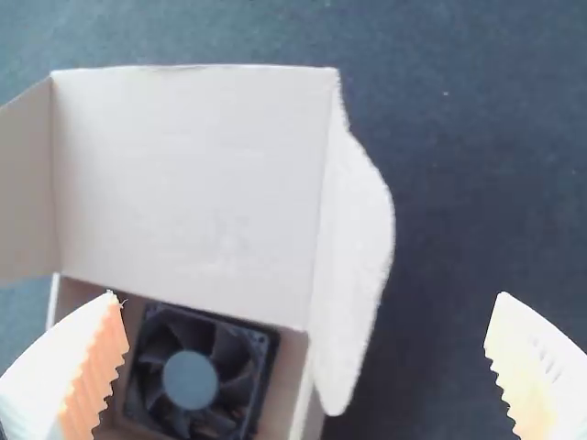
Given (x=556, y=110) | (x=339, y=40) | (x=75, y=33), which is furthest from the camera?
(x=75, y=33)

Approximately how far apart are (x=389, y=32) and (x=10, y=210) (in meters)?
0.30

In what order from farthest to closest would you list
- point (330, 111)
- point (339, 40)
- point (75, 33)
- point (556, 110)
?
point (75, 33)
point (339, 40)
point (556, 110)
point (330, 111)

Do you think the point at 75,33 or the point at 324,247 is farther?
the point at 75,33

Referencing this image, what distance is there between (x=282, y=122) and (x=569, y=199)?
0.22 metres

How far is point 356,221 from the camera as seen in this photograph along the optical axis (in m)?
0.15

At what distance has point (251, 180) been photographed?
0.23 m

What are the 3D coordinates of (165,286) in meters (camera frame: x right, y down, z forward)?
(-0.072, 0.030, 0.261)

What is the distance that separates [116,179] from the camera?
9.80 inches

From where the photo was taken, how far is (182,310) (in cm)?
32.5

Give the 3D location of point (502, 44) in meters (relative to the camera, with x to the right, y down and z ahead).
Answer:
(0.156, -0.144, 0.337)

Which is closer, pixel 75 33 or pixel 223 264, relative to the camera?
pixel 223 264

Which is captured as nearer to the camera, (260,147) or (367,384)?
(260,147)

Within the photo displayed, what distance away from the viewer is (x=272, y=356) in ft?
1.08

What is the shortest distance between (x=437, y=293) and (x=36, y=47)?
0.47 metres

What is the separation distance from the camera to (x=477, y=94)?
337 mm

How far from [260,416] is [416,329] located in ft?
0.41

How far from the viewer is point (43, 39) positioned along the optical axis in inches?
17.54

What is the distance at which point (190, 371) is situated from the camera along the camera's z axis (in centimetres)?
31.4

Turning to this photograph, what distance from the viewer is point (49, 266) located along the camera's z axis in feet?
0.89

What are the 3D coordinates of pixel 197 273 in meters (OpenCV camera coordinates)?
(-0.052, 0.022, 0.252)

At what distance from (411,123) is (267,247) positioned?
166mm

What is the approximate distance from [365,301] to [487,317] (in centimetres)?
20.3
